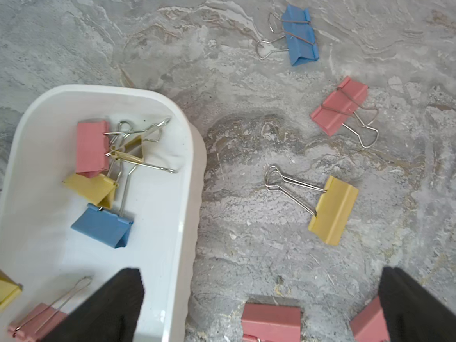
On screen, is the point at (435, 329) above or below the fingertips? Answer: below
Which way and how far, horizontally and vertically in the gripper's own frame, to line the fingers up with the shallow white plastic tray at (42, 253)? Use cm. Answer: left: 21 cm / down: 12 cm
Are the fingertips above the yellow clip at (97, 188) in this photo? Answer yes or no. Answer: no
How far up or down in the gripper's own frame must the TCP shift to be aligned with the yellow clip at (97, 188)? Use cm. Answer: down: 7 cm
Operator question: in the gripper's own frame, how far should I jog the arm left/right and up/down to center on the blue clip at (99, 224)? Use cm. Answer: left: 16 cm / down: 10 cm
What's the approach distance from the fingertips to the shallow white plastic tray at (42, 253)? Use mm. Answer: around 110 mm
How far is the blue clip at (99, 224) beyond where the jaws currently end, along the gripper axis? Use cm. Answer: around 13 cm
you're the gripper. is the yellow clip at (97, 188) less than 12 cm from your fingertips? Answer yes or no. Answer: no
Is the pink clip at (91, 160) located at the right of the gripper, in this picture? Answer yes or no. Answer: no
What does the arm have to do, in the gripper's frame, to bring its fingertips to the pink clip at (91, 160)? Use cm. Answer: left: 17 cm / down: 5 cm / forward: 15 cm
